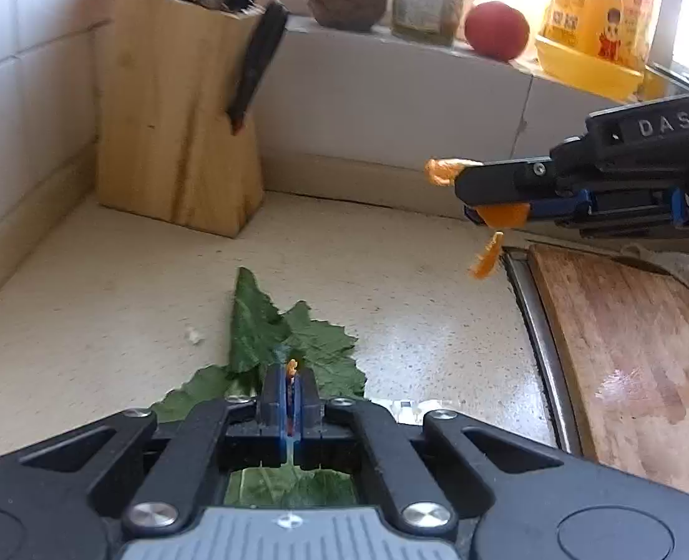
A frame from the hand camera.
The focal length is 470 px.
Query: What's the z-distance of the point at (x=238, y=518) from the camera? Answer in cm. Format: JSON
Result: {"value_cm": 5.9}
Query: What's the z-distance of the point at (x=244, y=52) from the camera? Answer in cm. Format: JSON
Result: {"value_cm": 31.1}
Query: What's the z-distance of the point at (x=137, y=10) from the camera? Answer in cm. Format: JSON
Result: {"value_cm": 28.6}
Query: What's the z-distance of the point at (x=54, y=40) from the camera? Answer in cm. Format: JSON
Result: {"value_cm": 32.1}
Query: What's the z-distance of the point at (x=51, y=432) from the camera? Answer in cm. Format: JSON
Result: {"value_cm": 22.3}
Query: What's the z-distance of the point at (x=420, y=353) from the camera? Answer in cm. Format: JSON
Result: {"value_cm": 32.3}
